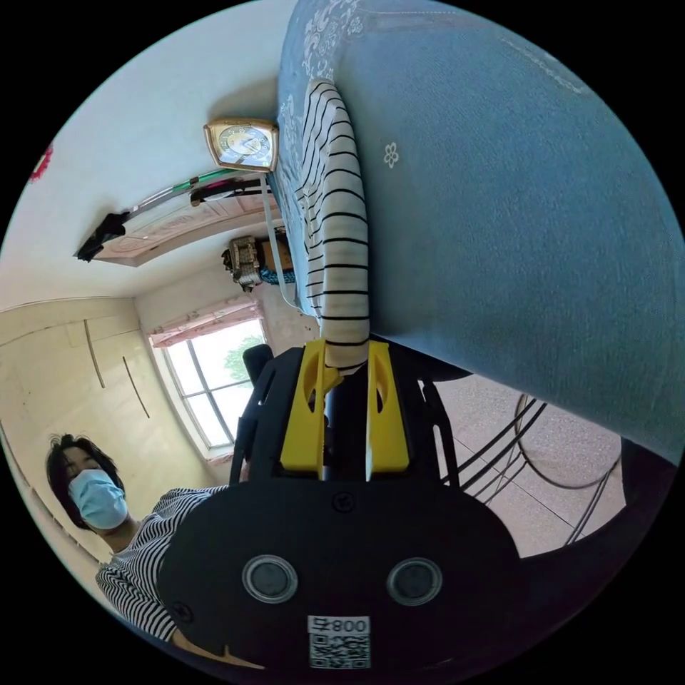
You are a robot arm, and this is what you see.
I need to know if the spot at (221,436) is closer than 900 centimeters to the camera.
Yes
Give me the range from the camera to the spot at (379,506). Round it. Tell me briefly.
4 centimeters.
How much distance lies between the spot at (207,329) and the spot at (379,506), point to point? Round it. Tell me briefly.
Somewhere around 483 centimeters.
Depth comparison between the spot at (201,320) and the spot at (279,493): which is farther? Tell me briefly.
The spot at (201,320) lies farther out.
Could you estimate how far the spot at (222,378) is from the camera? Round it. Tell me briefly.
The depth is 437 centimeters.
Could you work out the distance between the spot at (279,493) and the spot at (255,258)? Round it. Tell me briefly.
About 352 centimeters, straight-line.
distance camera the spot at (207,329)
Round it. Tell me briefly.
I'd estimate 378 centimeters.
